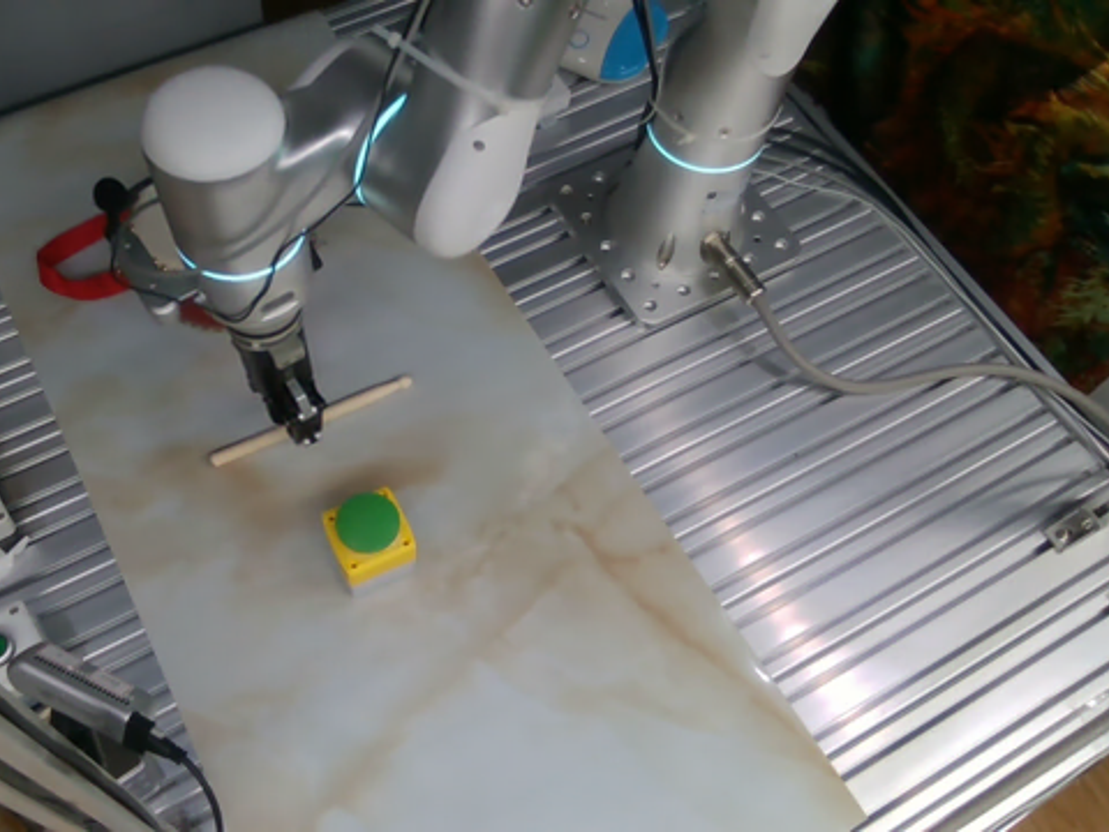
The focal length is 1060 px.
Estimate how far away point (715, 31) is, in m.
0.949
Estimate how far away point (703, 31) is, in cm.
96.2
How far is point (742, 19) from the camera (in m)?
0.911
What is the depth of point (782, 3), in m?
0.876
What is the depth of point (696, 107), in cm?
101.7
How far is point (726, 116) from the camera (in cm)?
101.4
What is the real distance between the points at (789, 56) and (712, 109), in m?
0.082
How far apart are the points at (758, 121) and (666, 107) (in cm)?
8.9
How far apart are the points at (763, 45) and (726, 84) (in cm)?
6.0
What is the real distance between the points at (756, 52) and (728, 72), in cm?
3.7
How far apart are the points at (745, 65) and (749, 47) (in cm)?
2.4
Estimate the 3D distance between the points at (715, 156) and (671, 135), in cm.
4.8
